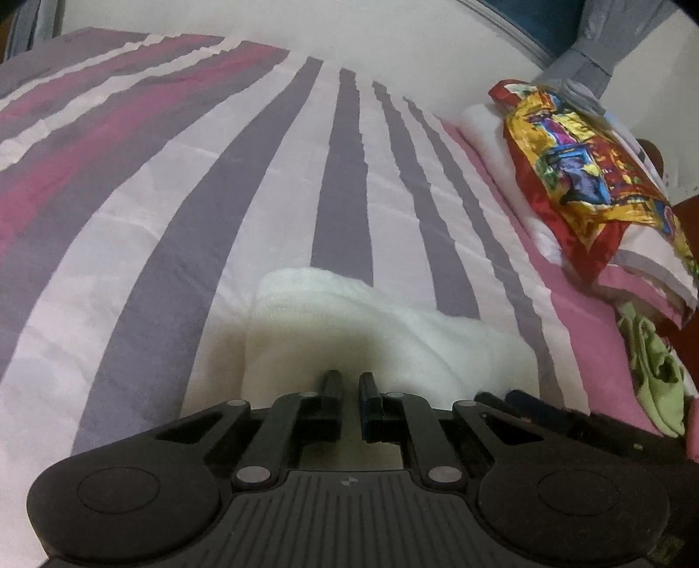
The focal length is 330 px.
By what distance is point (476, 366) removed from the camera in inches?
7.88

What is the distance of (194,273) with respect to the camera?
17.9 centimetres

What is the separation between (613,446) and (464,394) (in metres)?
0.104

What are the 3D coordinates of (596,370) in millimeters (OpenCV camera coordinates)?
(318, 87, 329)

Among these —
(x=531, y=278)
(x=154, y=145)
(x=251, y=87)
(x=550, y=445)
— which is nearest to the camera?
(x=550, y=445)

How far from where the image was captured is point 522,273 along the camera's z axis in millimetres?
379

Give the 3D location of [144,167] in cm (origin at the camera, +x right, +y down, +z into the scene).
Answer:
(-17.1, -11.3, 21.7)

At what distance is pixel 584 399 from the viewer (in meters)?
0.277

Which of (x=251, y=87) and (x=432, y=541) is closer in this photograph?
(x=432, y=541)

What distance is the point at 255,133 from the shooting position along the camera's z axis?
323 millimetres

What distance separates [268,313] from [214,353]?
36 mm

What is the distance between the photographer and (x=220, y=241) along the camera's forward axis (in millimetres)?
204

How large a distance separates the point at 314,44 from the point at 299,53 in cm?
5.5

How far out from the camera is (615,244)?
38.0 cm

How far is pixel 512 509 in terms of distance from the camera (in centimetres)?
4.6

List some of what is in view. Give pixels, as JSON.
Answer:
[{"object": "green garment", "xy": [655, 371]}]

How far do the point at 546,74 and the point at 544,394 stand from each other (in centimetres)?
109.0

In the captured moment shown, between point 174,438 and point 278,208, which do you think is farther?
point 278,208
